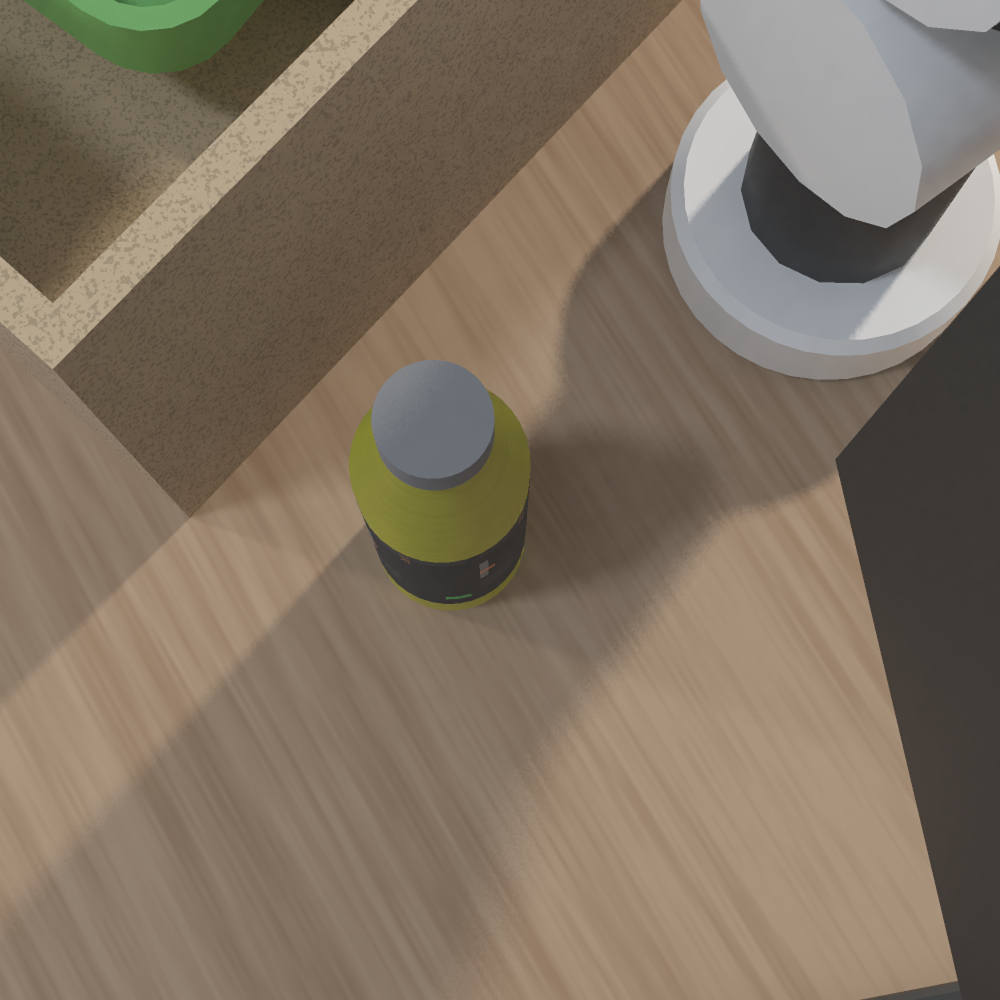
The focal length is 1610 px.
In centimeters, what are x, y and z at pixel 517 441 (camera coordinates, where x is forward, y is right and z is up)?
(43.0, 0.5, 1.6)

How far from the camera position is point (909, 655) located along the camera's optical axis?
37.9cm

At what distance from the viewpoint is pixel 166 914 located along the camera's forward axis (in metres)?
0.513

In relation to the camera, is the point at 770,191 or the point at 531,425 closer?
the point at 770,191

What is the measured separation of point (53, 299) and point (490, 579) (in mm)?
186

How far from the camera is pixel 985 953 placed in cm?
36.1

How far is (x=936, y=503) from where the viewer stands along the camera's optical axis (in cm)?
33.8

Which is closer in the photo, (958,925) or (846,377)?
(958,925)

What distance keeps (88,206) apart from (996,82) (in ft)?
1.052

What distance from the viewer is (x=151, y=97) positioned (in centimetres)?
57.0

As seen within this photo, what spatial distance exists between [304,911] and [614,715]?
117 millimetres

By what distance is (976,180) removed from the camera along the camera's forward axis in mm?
529

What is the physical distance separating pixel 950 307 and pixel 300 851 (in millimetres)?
273

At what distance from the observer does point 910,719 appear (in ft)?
1.274

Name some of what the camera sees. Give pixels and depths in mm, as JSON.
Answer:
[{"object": "bottle", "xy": [442, 485], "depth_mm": 397}]

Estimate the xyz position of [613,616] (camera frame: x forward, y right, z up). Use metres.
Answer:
(0.533, 0.038, -0.039)

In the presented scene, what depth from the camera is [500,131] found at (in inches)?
20.43

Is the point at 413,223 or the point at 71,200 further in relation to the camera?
the point at 71,200
